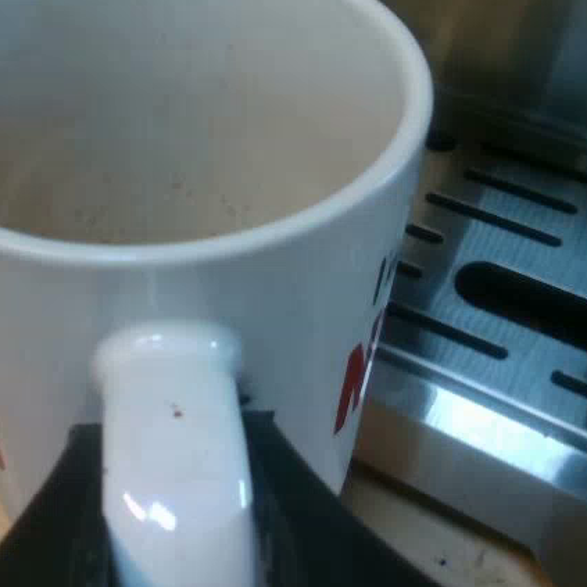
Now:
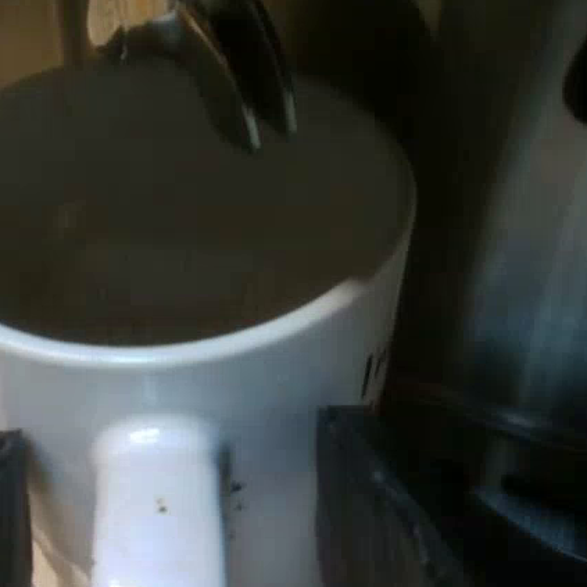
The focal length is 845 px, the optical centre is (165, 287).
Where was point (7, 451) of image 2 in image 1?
on the gripper
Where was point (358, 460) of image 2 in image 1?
on the gripper
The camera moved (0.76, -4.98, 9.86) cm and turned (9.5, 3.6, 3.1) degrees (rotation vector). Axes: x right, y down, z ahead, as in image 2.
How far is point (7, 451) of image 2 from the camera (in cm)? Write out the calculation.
Match in image 1: it moves with the camera, so can't triangulate
Depth ≈ 11.0 cm
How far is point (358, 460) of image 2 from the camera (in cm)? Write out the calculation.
Match in image 1: it moves with the camera, so can't triangulate
Depth ≈ 10.6 cm
